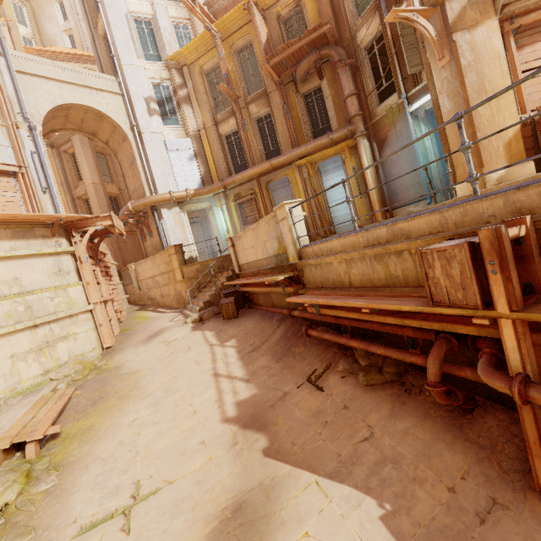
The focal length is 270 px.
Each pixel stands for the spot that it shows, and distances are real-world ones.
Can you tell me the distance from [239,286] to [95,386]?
17.6 feet

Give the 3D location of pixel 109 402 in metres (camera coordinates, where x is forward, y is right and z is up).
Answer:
(6.43, -3.83, -3.14)

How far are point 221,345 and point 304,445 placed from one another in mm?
4364

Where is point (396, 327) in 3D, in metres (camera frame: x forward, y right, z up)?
(4.25, 1.99, -0.90)

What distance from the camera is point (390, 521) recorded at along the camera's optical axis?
9.23ft

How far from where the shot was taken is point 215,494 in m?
3.69

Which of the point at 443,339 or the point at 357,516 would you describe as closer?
the point at 357,516

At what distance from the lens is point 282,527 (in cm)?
308

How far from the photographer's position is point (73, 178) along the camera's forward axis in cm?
2228

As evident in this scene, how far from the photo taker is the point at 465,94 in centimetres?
618

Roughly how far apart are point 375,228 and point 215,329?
646cm

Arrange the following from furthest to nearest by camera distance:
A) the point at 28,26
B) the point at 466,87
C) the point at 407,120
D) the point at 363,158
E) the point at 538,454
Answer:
the point at 28,26 > the point at 363,158 > the point at 407,120 > the point at 466,87 > the point at 538,454

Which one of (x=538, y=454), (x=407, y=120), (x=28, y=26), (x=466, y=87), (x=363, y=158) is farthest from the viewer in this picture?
(x=28, y=26)

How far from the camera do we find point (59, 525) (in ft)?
12.2

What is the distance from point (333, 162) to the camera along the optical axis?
14.1 m

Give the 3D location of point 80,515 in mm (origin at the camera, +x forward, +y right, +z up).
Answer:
(3826, -2684, -3461)

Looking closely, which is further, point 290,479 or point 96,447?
point 96,447

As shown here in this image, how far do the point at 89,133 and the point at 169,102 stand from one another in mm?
5062

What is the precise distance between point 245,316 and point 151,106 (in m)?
14.0

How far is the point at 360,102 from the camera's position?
12.6 m

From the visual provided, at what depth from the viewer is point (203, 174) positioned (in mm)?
16656

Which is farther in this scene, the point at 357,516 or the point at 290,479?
the point at 290,479

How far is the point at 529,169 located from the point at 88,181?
25.6 metres
